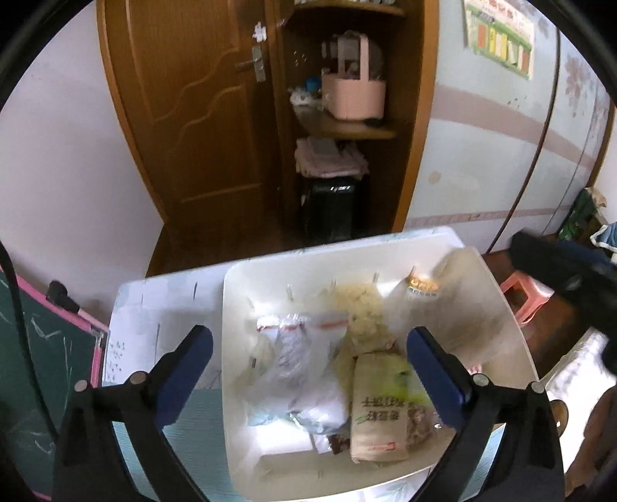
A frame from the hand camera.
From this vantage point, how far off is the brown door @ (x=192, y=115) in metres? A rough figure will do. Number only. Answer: 0.92
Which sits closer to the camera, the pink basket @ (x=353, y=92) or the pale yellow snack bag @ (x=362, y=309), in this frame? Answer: pale yellow snack bag
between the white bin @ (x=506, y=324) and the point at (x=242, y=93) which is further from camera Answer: point at (x=242, y=93)
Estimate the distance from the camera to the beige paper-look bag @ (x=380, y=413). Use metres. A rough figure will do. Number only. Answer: 0.18
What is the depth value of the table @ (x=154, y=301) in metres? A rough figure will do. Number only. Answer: 0.32
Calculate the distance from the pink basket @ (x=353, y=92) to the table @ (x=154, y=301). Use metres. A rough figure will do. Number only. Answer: 0.75
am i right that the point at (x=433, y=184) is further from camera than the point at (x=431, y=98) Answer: Yes.
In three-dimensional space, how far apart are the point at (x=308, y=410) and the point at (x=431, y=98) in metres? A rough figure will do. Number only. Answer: 0.72
